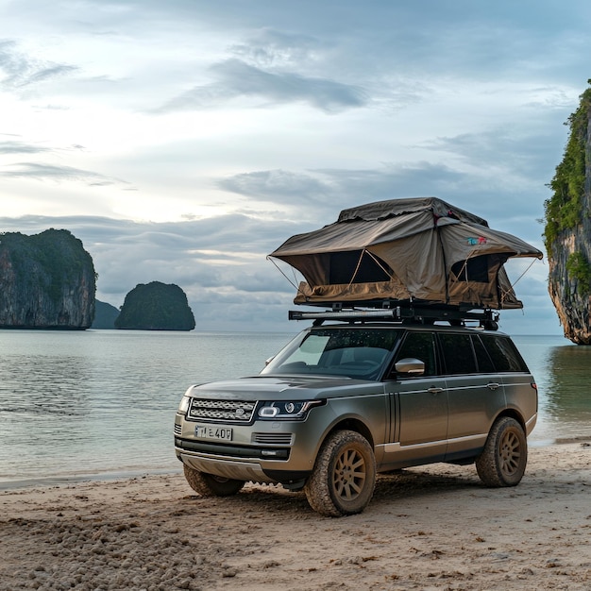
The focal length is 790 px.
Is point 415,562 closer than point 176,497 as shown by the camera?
Yes

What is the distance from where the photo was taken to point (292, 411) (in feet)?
24.0

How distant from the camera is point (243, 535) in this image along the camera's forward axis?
22.7 ft

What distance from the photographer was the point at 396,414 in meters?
8.16

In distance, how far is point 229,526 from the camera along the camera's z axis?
23.8 ft

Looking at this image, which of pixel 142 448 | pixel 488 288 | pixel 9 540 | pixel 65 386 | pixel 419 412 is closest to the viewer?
pixel 9 540

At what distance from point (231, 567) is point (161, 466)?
8.62 m

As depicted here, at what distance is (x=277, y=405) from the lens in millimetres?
7375

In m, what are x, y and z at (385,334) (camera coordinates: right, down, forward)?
(0.99, 0.43, 8.62)

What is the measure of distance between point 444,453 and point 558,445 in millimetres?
8594

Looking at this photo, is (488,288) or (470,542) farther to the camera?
(488,288)

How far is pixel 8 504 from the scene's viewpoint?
911cm

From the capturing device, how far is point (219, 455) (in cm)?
758

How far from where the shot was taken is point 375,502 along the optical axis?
8.55 m

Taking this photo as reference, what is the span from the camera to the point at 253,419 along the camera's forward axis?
291 inches

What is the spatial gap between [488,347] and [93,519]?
523 centimetres

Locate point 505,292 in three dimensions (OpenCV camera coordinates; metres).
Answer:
(2.84, -0.04, 10.66)

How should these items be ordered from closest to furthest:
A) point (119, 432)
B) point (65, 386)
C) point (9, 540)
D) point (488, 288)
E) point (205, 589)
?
point (205, 589) → point (9, 540) → point (488, 288) → point (119, 432) → point (65, 386)

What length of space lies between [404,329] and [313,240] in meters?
2.16

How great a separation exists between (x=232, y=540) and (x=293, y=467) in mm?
901

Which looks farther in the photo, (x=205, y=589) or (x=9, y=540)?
(x=9, y=540)

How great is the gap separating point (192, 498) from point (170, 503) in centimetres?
29

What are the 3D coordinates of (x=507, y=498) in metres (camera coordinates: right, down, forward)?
(2.38, 2.28, 8.84)
